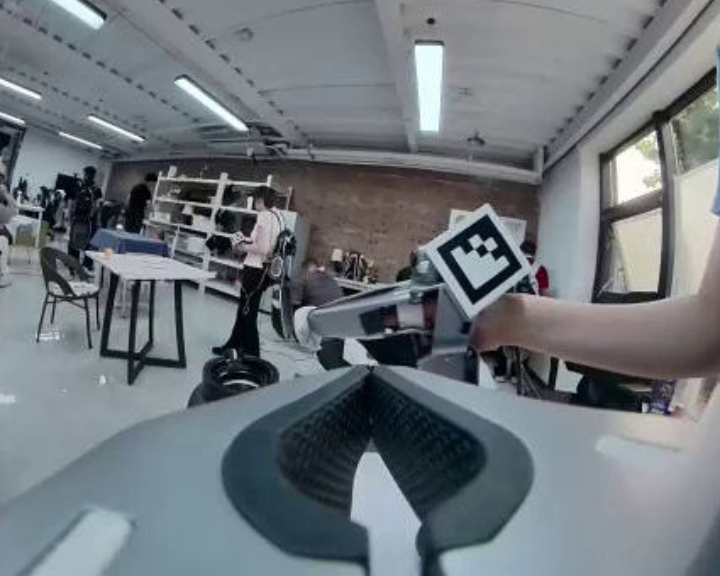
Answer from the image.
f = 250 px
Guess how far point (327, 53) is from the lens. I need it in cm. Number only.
176.1
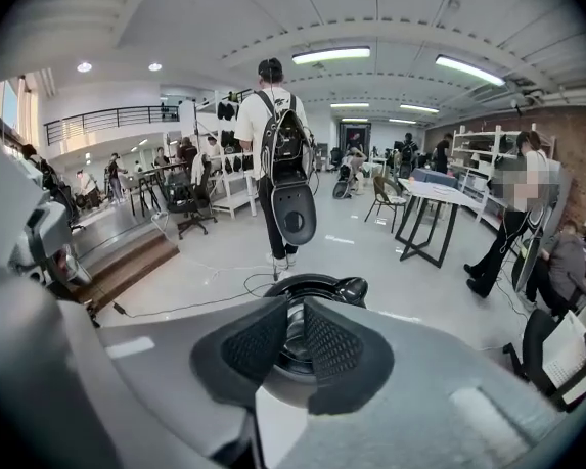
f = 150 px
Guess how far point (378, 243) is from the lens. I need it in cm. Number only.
170.4
